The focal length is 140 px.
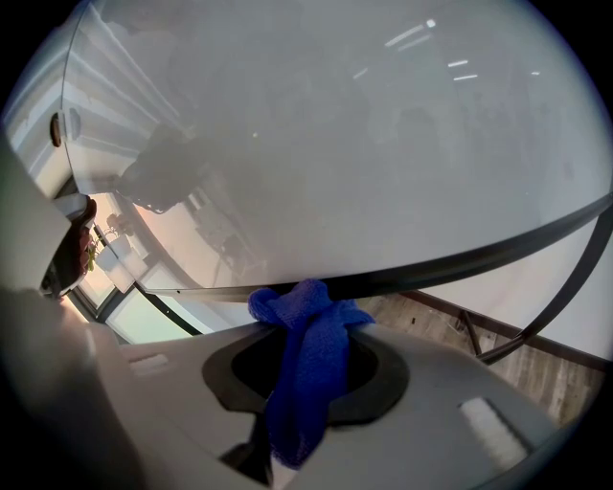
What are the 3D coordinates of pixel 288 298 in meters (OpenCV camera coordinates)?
(-0.011, 0.035, 0.089)

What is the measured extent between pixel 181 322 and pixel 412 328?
1195 mm

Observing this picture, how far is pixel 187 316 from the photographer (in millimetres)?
620

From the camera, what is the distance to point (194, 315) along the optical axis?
67.2cm

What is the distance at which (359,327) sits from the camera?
8.0 cm

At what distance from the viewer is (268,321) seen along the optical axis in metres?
0.09

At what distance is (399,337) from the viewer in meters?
0.06

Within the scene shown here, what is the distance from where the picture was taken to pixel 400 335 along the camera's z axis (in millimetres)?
66

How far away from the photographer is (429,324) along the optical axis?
0.62 metres

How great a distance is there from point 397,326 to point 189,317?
119.2 centimetres

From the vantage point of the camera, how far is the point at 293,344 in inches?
3.17

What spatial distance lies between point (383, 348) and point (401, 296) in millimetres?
1023

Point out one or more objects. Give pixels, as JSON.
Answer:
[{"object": "cloth", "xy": [312, 353]}]

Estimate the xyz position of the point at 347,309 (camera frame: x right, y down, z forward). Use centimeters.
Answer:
(2.7, 4.4, 8.9)
